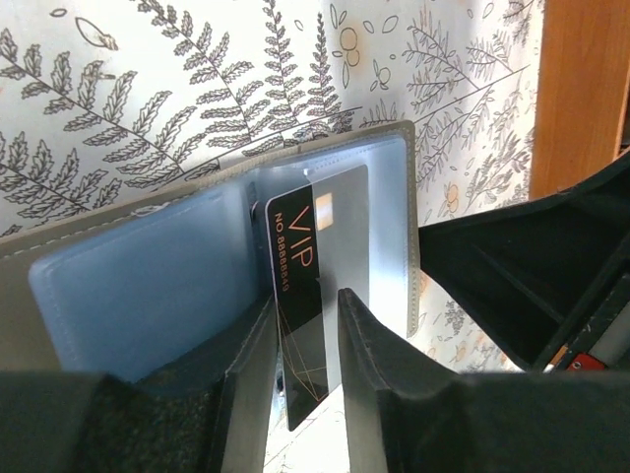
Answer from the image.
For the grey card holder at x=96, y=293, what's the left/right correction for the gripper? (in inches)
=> 1.9 inches to the left
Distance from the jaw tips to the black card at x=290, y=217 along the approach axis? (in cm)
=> 0.9 centimeters
